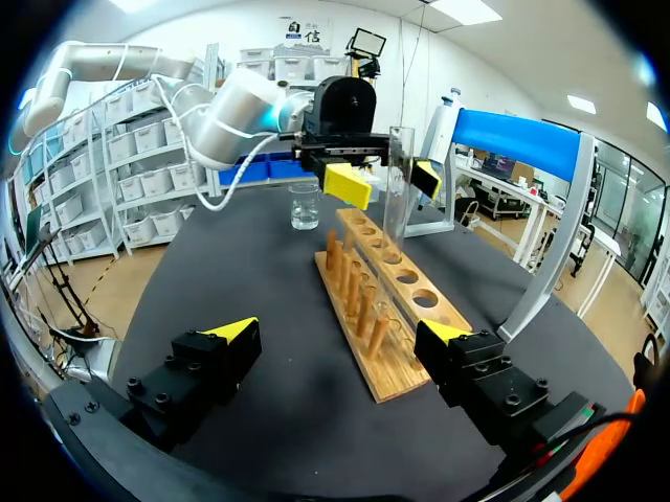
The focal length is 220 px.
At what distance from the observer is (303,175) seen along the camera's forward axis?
5.750 ft

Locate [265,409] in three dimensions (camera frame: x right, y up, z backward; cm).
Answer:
(-6.6, -14.7, -14.8)

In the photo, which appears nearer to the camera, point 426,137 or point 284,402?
point 284,402

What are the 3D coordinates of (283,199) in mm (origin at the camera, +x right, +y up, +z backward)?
(-163, 130, -617)

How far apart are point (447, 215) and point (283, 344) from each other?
1.417 ft

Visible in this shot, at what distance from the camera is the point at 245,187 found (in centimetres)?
193.1

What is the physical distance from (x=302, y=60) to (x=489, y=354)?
6.642 feet

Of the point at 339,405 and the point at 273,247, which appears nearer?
the point at 339,405

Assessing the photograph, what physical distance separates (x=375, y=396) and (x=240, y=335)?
0.143 meters

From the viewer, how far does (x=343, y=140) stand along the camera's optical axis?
216 millimetres

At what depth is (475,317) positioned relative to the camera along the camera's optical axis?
0.245m

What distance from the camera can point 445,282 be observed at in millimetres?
310

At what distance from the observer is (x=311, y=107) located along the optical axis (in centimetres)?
26.4

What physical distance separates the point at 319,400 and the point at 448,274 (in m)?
0.273

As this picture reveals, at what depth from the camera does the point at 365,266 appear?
32.9 centimetres

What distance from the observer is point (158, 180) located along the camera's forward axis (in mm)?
1370

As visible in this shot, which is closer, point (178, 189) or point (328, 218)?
point (328, 218)
